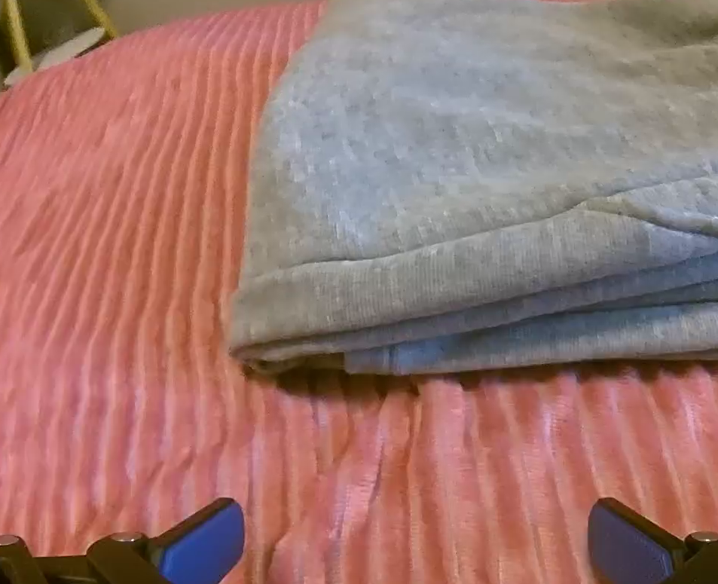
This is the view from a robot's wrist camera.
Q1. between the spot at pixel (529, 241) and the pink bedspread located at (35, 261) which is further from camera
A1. The pink bedspread located at (35, 261).

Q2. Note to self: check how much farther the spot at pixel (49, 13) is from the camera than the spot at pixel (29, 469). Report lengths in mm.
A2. 1744 millimetres.

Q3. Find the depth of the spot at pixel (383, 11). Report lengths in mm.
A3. 301 millimetres.

